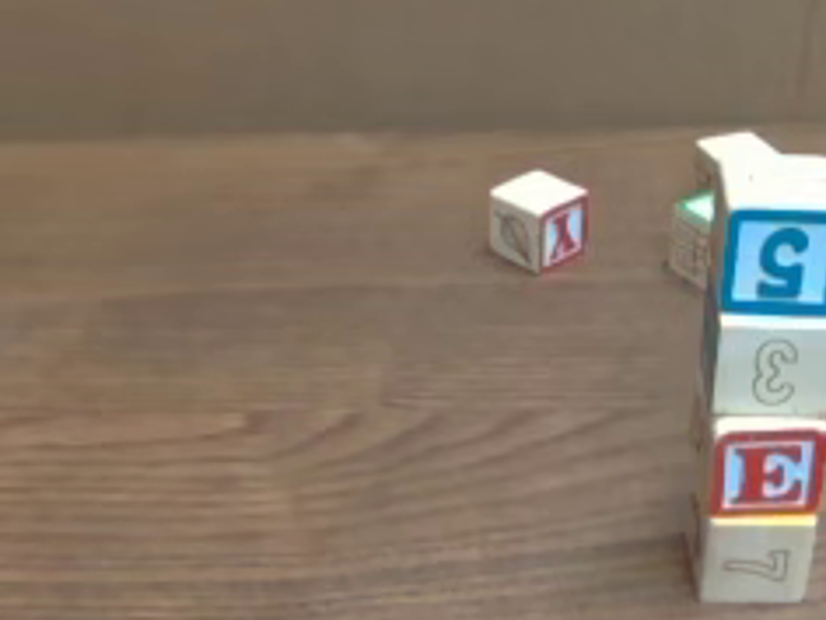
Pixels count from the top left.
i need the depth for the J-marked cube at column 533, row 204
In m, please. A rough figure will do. 0.47 m
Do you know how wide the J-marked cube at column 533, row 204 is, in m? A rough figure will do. 0.04 m
